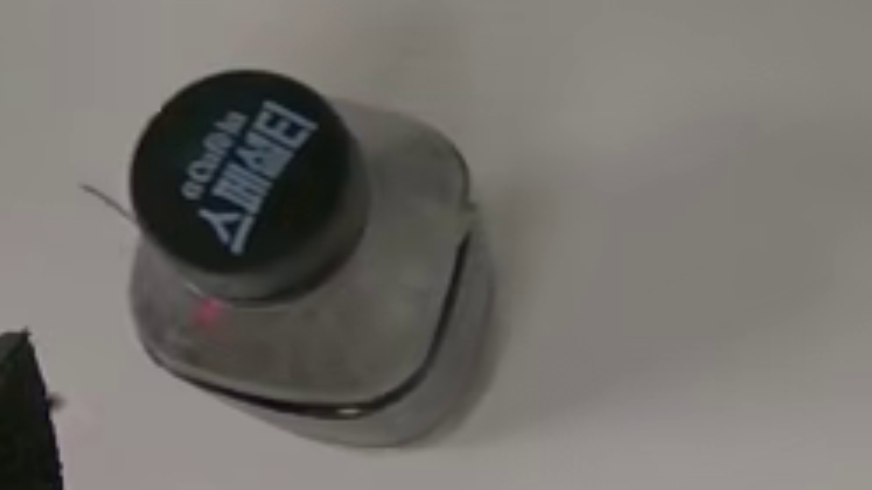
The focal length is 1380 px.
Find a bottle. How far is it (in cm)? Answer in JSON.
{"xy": [309, 281], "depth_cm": 24.3}
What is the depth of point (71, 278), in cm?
40.2
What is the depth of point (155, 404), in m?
0.392
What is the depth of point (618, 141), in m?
0.411
